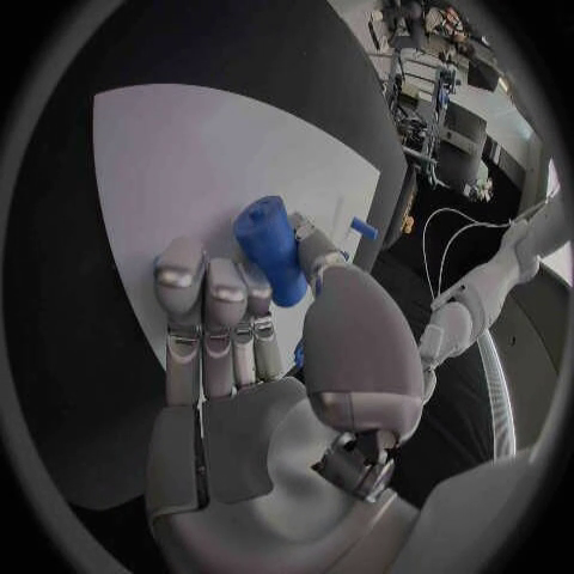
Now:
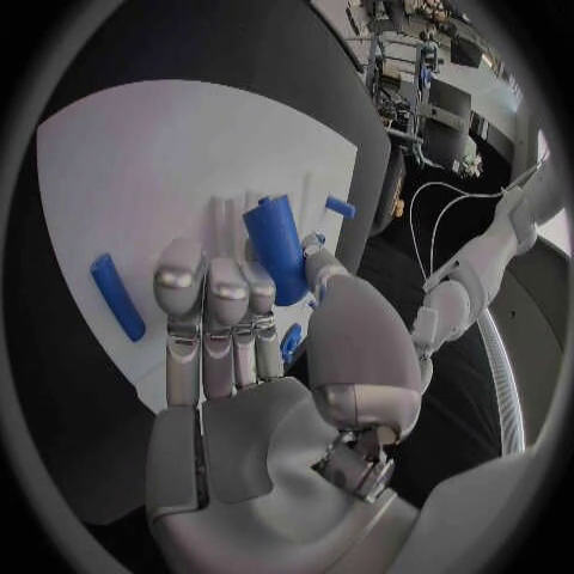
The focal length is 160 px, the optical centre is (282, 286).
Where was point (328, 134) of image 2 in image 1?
[358, 161]
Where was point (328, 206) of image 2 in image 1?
[352, 226]
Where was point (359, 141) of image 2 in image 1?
[381, 165]
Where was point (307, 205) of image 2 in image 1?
[336, 225]
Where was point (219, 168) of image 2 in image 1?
[272, 187]
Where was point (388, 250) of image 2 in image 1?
[396, 266]
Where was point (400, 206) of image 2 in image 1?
[409, 223]
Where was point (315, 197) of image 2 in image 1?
[343, 220]
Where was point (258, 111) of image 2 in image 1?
[308, 139]
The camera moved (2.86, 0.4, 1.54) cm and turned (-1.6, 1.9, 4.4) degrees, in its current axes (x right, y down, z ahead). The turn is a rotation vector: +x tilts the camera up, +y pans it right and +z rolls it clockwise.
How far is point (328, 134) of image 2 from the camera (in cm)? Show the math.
Match in image 1: (358, 161)
Lens distortion: too large to triangulate
Depth by eye ≈ 16.3 cm
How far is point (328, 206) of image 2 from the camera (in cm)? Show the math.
Match in image 1: (352, 226)
Lens distortion: too large to triangulate
Depth by eye ≈ 21.3 cm
